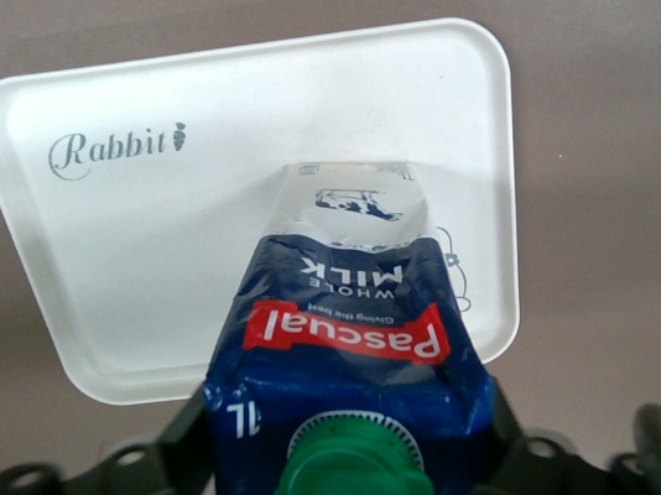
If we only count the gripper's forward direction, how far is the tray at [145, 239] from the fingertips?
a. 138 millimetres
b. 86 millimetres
a
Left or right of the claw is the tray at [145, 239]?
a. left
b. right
a
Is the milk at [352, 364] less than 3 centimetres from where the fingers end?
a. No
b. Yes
a
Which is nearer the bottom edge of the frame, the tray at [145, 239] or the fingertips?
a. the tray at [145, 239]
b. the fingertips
b
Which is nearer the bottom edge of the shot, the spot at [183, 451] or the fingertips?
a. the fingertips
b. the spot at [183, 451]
b
